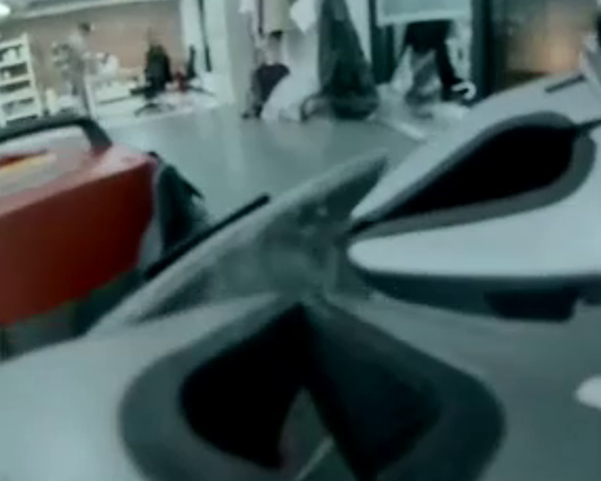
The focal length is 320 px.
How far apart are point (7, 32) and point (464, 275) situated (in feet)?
26.75

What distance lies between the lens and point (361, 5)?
178.8 cm

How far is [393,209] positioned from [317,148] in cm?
142.9

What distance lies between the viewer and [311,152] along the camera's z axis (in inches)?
56.74

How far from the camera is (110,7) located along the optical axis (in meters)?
4.72

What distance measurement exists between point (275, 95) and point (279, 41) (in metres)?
0.59

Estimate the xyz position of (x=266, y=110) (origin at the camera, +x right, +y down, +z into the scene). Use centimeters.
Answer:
(-24.3, -90.8, 210.8)

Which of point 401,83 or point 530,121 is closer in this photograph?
point 530,121

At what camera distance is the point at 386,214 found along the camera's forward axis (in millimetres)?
121

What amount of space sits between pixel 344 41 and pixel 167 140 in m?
1.32

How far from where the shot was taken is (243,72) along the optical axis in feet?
9.43

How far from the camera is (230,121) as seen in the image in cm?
219.8

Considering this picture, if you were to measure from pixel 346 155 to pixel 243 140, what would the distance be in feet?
2.15

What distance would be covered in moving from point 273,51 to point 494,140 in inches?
101.65

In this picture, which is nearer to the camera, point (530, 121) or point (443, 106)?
point (530, 121)

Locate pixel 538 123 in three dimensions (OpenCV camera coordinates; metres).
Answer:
(0.080, -0.034, 0.087)

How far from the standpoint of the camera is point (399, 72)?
4.616 feet

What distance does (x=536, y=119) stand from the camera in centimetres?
8.7

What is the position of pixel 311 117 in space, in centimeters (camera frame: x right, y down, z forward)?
(7.6, -84.2, 207.2)

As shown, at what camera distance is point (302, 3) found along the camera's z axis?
66.84 inches
